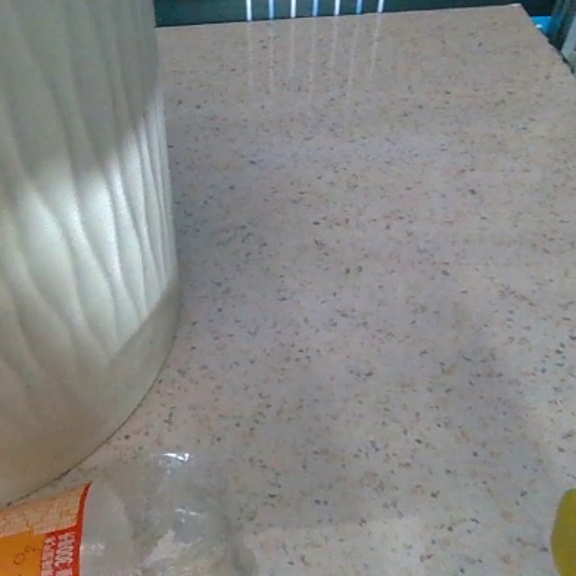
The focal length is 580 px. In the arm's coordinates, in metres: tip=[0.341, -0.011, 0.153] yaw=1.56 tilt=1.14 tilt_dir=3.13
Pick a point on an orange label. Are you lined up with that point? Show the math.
Orange label: at (36, 570)
Where the gripper would land if lowered straight down: below the image
Gap right in the image ≈ -0.070 m
Gap up in the image ≈ 0.015 m
Image right, in the arm's axes = (cos(yaw), sin(yaw)) = (cos(1.56), sin(1.56)) = (0.011, 1.000)
Image up, in the arm's axes = (-sin(yaw), cos(yaw)) = (-1.000, 0.011)
Move = gap right × image right + gap up × image up = -0.070 × (0.011, 1.000) + 0.015 × (-1.000, 0.011) = (-0.016, -0.070) m
Goal = tip + move = (0.341, -0.011) + (-0.016, -0.070) = (0.325, -0.081) m
Length of the move = √((-0.016)² + (-0.070)²) = 0.072 m
Lined up (within 0.02 m)? 0.072 ≥ 0.02, so no
